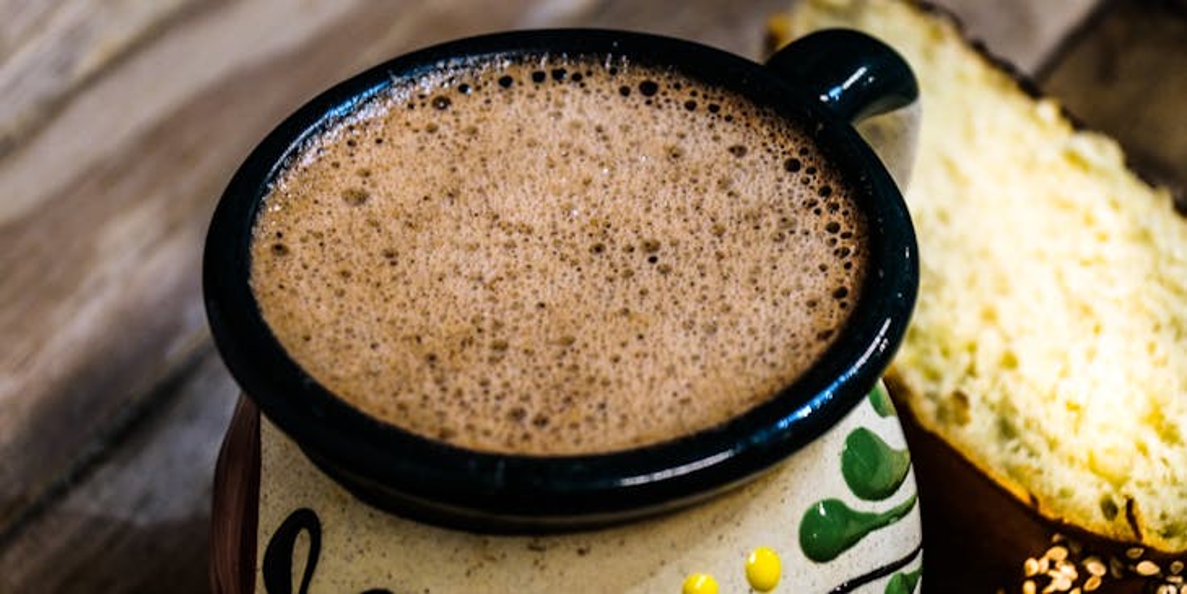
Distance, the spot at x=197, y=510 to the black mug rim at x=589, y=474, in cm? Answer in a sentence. That's roughly 14.2 cm.
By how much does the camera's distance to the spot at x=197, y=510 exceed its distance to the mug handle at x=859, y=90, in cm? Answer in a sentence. That's about 7.6 cm.
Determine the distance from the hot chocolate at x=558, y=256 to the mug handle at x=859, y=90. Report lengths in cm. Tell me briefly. About 4.9 cm.
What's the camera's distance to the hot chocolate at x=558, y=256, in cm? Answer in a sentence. It's 24.2 cm away.
